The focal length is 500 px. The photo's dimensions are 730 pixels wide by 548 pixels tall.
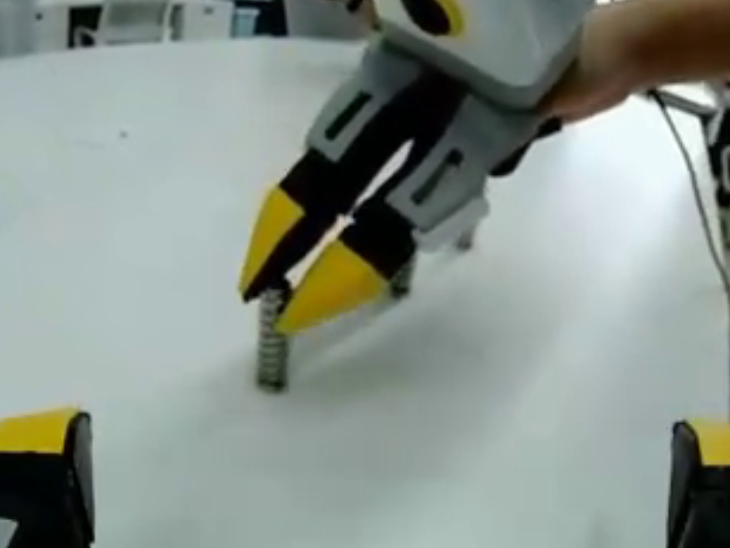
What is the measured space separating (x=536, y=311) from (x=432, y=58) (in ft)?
0.64

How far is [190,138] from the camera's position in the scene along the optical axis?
49.9cm

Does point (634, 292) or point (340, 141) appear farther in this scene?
point (634, 292)

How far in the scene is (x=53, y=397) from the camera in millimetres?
194

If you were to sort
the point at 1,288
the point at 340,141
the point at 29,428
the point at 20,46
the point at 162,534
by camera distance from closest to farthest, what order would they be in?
the point at 29,428
the point at 162,534
the point at 340,141
the point at 1,288
the point at 20,46

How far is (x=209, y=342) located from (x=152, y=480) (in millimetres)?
89

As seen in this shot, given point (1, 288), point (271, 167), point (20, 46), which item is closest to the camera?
point (1, 288)

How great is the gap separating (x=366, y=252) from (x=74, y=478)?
136 mm

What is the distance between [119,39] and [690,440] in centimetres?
295.4

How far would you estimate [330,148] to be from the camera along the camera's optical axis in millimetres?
206

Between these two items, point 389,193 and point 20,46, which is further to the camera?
point 20,46

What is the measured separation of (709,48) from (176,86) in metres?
0.70

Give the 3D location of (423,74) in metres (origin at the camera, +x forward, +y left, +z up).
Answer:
(0.199, -0.024, 0.084)

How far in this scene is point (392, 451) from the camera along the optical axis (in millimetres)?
211

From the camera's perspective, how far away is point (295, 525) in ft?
0.57

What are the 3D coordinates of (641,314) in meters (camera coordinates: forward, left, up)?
(0.330, -0.201, -0.036)

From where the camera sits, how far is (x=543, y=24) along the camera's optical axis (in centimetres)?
14.5

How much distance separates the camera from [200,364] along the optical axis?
0.24 m

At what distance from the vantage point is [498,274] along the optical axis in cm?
35.6

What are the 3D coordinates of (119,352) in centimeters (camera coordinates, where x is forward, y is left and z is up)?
(23.0, 12.3, -4.3)

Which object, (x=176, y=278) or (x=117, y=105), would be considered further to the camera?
(x=117, y=105)

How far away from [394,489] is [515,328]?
0.15 meters

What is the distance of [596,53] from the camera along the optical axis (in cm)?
19.7
